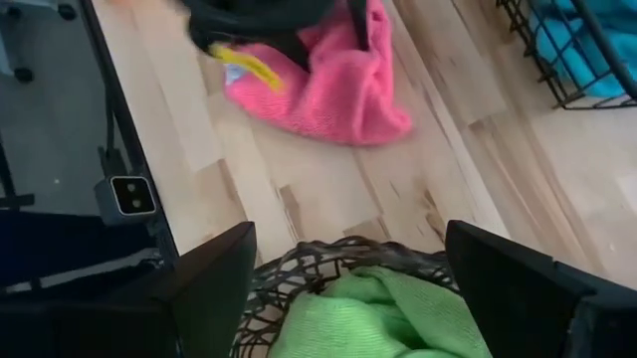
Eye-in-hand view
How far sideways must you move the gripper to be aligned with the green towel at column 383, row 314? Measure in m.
Right by 0.031 m.
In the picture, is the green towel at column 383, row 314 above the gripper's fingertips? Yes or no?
No.
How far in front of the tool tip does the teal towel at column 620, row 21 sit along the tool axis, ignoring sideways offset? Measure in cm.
13.0 cm.
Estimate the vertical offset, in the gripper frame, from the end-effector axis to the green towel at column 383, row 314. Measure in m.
Down by 0.115 m.
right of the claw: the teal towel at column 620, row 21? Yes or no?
Yes.
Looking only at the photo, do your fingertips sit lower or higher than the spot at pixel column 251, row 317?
Higher.
